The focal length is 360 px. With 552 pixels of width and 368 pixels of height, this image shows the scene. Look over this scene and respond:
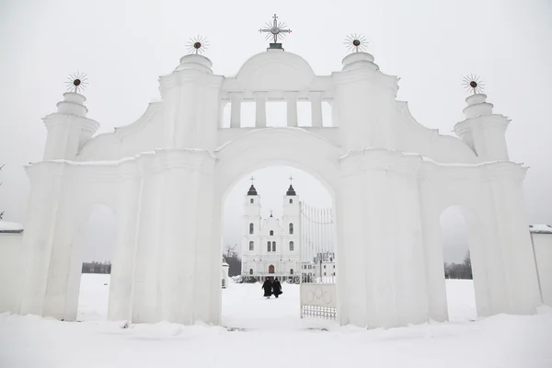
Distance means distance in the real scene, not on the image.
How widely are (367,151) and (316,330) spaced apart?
4968 millimetres

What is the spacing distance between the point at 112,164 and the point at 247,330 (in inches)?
260

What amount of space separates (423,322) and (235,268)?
68.8 meters

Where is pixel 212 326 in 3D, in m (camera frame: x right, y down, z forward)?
(-1.67, 3.76, 9.52)

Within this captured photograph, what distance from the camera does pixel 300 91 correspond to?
37.6 ft

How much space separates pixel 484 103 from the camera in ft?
41.3

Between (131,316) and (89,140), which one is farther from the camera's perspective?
(89,140)

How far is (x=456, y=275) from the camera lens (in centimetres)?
5694

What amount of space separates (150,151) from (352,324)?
780 centimetres

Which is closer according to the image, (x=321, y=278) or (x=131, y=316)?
(x=131, y=316)

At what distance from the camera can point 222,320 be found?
1103cm

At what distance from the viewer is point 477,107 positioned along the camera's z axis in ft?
41.5

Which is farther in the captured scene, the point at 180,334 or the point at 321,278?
the point at 321,278

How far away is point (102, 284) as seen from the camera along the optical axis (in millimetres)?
26672

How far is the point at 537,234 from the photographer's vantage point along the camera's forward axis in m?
11.6

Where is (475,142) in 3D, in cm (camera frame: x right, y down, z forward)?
(681, -143, 1232)

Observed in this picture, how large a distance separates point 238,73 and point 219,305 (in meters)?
7.07

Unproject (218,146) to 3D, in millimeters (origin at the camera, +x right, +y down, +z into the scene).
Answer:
(-1762, -1142, 11039)

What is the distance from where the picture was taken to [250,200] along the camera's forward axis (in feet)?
174

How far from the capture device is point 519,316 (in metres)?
10.0

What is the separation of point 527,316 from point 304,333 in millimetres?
6610
